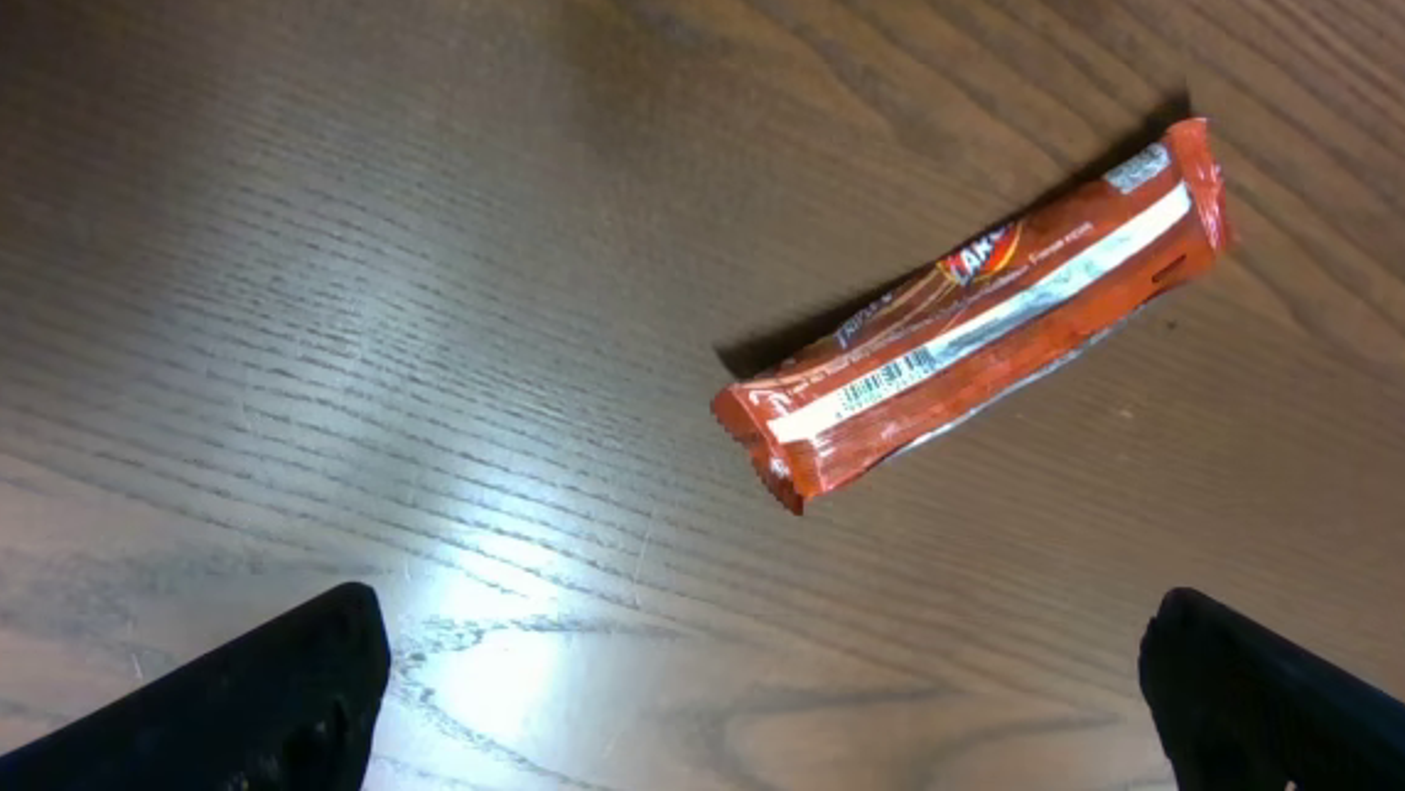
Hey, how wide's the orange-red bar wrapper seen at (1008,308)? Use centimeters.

4.6 cm

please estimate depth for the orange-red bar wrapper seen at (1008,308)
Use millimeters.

244 mm

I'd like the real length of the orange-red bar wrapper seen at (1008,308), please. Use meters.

0.171 m

